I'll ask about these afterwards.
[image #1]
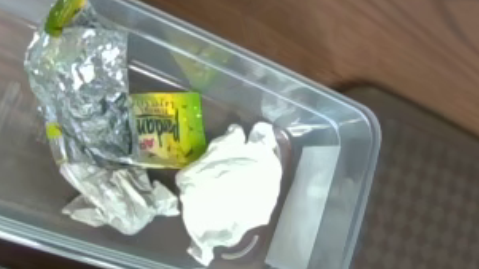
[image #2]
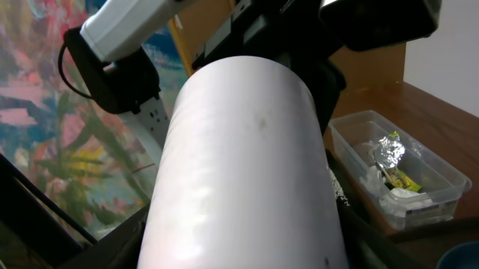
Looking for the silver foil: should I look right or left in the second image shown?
right
